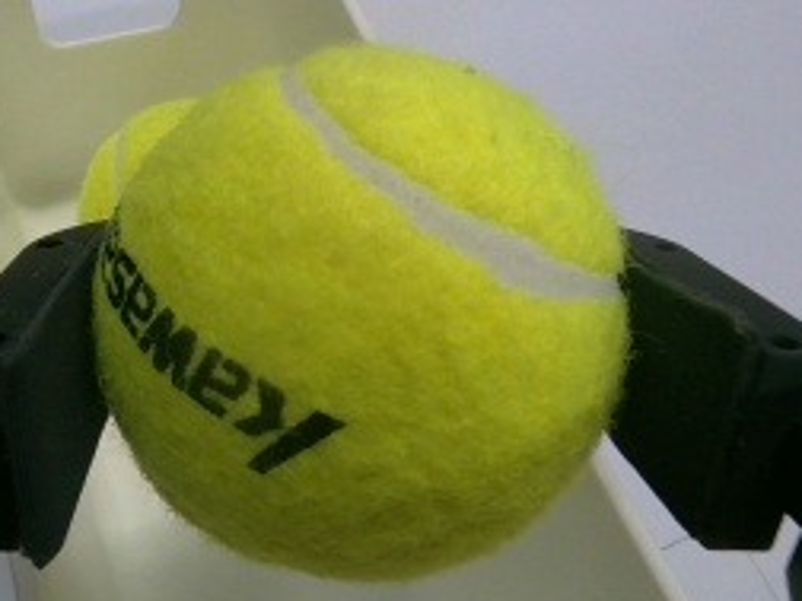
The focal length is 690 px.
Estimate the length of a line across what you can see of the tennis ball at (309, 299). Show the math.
Physical span ≈ 6.5 cm
Edges: (104, 251), (618, 373)
Apparent span = sqrt((618 - 104)^2 + (373 - 251)^2) = 528 px
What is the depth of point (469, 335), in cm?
7.0
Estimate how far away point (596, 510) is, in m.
0.117
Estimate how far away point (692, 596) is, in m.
0.200
